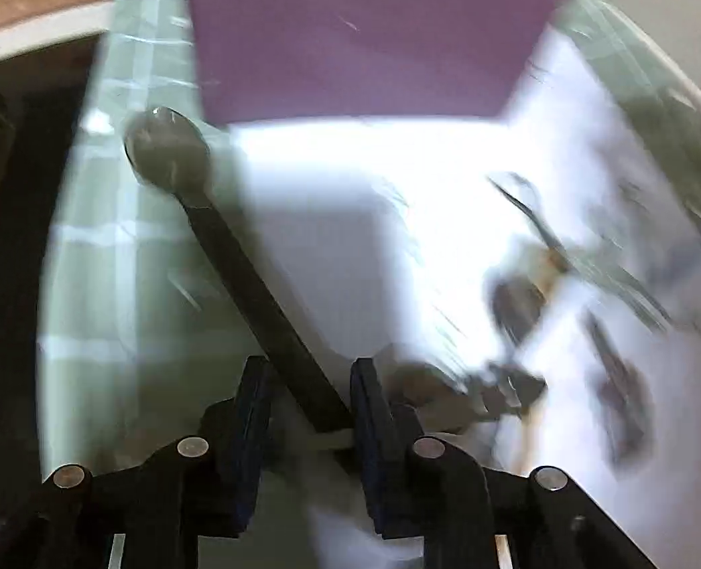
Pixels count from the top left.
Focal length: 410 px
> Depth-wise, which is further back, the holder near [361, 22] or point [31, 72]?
My answer is point [31, 72].
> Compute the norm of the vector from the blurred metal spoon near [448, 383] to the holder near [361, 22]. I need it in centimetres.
That's roughly 14.0 cm.
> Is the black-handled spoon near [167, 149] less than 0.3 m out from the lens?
yes
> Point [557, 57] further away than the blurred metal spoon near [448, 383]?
yes
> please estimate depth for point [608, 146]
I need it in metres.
Roughly 0.230 m.
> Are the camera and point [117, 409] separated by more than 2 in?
yes
